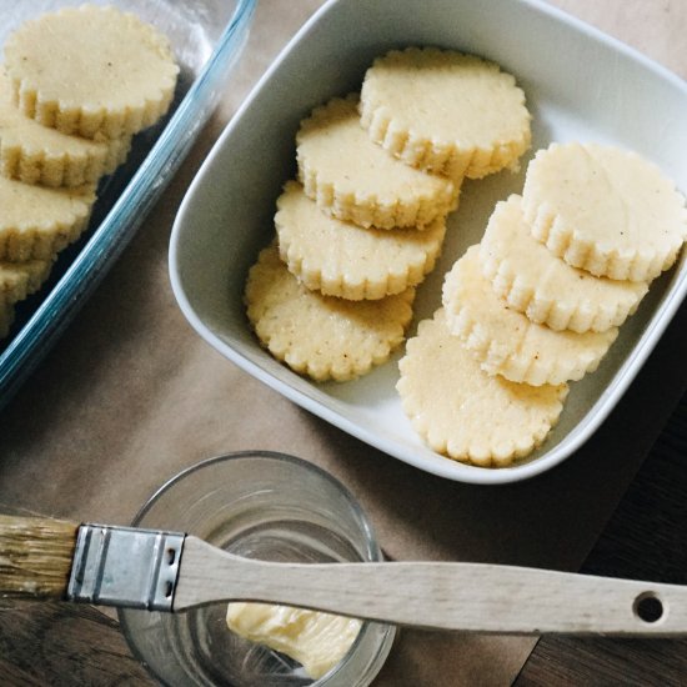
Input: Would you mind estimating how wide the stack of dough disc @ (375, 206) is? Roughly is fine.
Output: 6 cm
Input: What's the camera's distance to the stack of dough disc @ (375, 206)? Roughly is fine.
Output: 62 cm
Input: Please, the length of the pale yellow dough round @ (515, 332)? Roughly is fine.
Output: 6 cm
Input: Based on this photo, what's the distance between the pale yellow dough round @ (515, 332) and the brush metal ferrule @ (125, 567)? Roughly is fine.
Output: 16 cm
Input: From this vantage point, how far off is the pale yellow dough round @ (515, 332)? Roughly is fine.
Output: 60 cm
